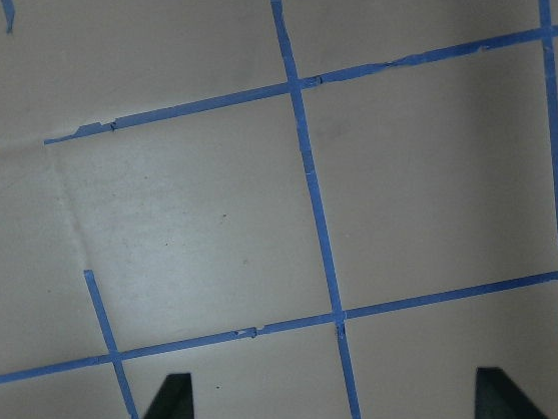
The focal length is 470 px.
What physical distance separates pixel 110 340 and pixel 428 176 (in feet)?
1.234

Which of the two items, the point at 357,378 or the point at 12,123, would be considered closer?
the point at 12,123

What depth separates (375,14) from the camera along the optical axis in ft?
1.398

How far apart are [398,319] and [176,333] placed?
23.8cm

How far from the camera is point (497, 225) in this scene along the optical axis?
46.3 centimetres

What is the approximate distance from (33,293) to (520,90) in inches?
20.99

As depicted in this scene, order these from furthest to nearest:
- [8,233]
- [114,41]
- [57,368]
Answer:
[57,368] > [8,233] > [114,41]

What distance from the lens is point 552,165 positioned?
44.8cm

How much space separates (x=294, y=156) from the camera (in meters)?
0.458

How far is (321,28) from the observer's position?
0.431m

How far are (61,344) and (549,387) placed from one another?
537mm

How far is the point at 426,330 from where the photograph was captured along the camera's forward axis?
492 millimetres

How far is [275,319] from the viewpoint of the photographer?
496 mm

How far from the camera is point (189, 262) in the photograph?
19.17 inches

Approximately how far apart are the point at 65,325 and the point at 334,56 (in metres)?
0.395

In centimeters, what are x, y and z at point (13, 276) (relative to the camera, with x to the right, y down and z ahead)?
(-27.9, 7.0, 49.9)

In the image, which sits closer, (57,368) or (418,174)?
(418,174)

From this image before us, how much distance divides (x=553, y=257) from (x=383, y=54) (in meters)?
0.270

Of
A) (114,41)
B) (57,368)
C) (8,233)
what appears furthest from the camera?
(57,368)

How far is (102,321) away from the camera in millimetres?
506

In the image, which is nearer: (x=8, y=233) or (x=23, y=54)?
(x=23, y=54)

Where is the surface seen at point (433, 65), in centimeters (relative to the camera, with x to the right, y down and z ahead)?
(14.5, -13.5, 43.3)

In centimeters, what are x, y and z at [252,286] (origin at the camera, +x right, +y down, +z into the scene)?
(-2.7, 8.0, 48.9)
